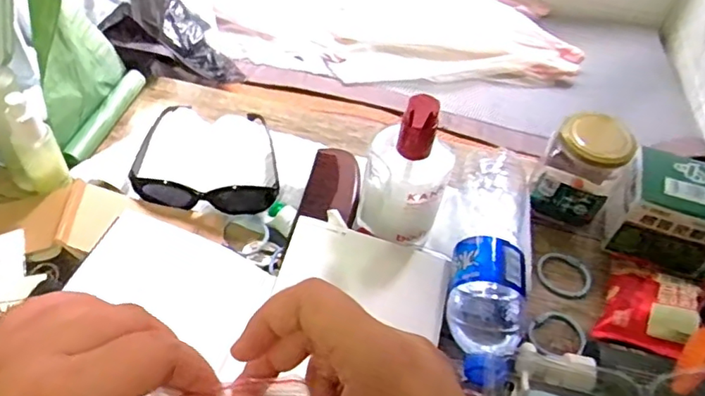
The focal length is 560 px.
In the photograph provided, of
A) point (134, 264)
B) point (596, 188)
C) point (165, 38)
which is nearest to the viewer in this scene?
point (134, 264)

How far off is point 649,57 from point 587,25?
20.5 centimetres

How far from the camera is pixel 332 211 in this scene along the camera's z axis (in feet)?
1.67

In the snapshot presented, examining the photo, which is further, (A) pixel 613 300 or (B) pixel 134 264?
(A) pixel 613 300

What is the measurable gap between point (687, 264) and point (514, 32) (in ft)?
2.14

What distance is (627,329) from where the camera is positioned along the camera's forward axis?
47.7cm

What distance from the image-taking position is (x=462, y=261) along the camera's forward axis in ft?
1.54

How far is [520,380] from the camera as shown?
1.437 feet

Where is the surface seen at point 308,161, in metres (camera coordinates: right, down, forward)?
(-0.046, -0.037, 0.566)

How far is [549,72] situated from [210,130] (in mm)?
706

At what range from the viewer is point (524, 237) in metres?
0.53

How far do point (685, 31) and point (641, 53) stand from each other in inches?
5.28

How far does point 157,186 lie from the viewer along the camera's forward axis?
0.53 m

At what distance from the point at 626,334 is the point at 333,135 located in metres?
0.35

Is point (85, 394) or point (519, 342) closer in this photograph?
point (85, 394)

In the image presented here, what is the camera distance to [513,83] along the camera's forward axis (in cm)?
102.8

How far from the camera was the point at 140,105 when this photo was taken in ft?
2.08

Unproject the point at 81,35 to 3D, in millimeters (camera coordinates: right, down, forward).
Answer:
(-285, -171, 575)

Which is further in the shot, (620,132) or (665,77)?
(665,77)

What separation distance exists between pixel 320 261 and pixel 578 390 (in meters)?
0.23

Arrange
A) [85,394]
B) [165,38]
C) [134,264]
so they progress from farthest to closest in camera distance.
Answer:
1. [165,38]
2. [134,264]
3. [85,394]

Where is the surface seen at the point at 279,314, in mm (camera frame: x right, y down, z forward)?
(-29, 46, 218)

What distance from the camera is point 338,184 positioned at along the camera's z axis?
535 millimetres
